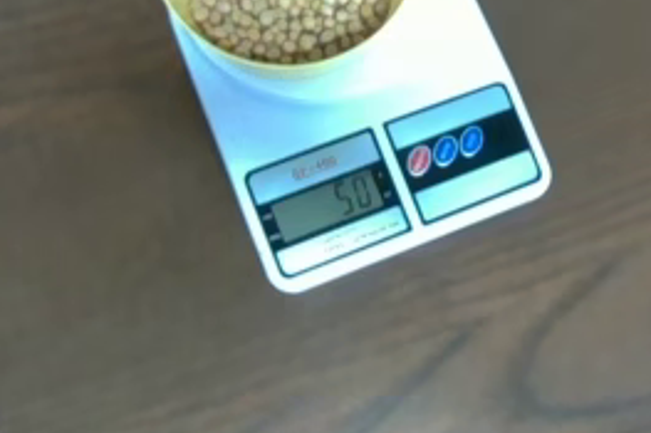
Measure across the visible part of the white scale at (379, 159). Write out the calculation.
Real size: about 15.1 cm
Edges: (219, 146), (492, 35)
Size in pixels = sqrt((492 - 219)^2 + (146 - 35)^2) = 295 px
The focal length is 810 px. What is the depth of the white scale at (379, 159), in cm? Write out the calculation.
Depth = focal length * real size / size in pixels = 810 * 15.1 / 295 = 41.5 cm
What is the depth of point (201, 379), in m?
0.382
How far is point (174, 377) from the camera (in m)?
0.381
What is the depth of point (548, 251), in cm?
41.6
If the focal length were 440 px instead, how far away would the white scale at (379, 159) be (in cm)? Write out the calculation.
Depth = focal length * real size / size in pixels = 440 * 15.1 / 295 = 22.5 cm
